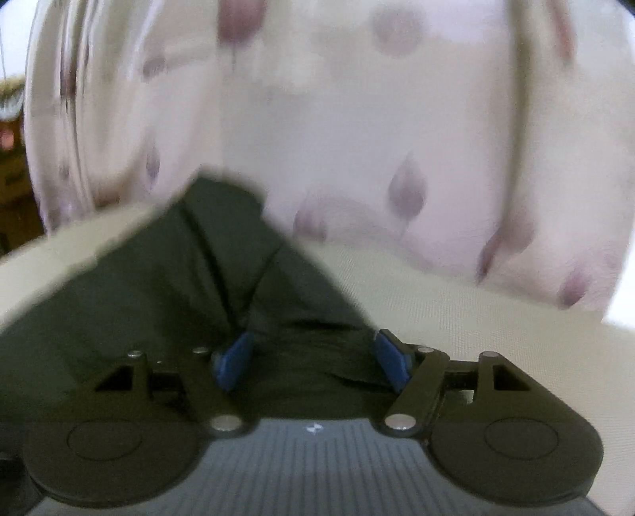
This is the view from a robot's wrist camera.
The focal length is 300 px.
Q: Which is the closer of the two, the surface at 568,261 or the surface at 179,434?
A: the surface at 179,434
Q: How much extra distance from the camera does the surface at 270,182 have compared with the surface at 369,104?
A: 0.109m
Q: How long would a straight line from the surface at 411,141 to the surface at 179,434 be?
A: 0.367m
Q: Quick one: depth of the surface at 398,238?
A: 0.406m
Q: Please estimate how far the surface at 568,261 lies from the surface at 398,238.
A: 0.246m
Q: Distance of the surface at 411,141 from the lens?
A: 0.328m
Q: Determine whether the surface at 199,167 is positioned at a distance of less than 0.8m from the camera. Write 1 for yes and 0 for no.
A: 1
